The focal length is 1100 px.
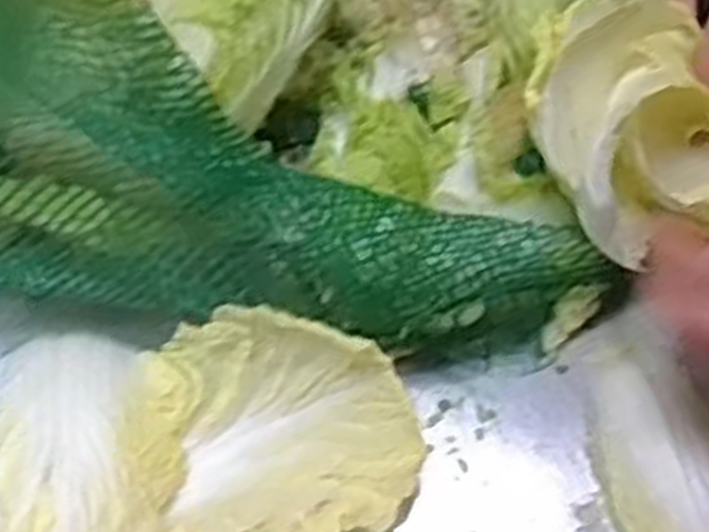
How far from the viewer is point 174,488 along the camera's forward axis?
22.28 inches

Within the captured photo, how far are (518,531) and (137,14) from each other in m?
0.33

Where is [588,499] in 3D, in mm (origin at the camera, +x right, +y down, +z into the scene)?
(124, 125, 585)

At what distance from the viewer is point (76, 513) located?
534mm

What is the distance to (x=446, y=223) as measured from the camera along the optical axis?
57.6 centimetres

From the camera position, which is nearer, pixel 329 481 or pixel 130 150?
pixel 130 150

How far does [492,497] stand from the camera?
1.944 ft

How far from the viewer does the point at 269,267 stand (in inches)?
22.39

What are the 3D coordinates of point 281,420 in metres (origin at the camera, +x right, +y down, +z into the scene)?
(-0.040, 0.084, 0.588)

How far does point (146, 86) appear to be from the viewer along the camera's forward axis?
0.55 m

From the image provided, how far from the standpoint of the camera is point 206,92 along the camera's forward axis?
571mm

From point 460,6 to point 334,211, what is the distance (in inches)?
9.33

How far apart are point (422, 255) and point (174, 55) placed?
160 millimetres

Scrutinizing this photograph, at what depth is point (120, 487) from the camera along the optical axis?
545 millimetres

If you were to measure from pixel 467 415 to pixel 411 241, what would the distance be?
0.11 metres

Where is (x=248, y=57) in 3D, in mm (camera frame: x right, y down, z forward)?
(-58, -112, 600)

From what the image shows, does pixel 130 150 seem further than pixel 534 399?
No

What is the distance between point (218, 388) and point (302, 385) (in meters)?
0.05

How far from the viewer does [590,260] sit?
1.968 ft

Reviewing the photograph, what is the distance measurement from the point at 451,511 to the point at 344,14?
12.88 inches

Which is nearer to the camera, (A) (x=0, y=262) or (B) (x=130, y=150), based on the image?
(B) (x=130, y=150)
